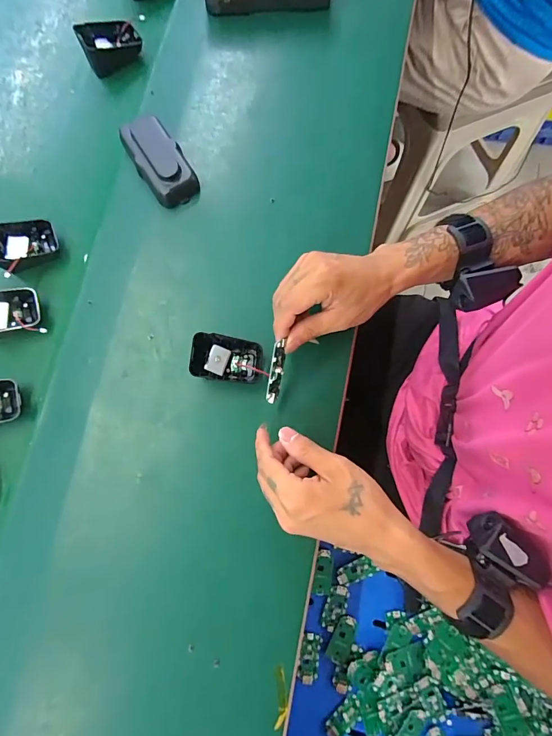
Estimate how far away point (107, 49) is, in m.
0.440
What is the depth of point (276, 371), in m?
0.358
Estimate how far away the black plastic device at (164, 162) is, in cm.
43.2
